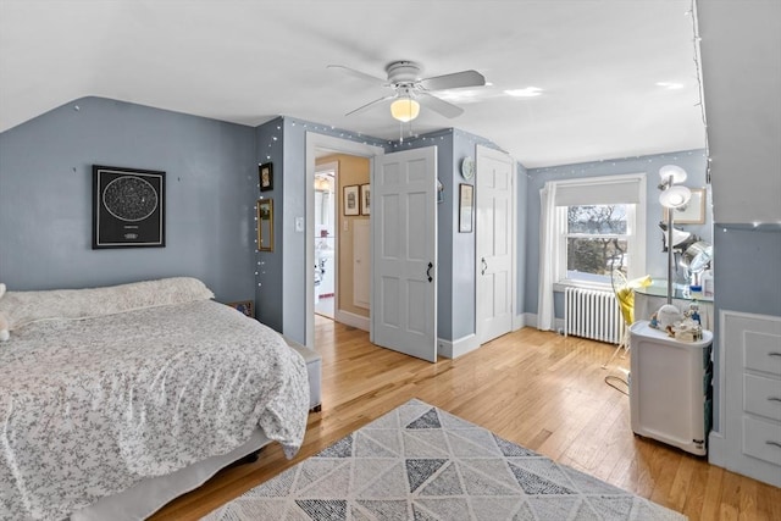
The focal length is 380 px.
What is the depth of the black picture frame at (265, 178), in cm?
359.8
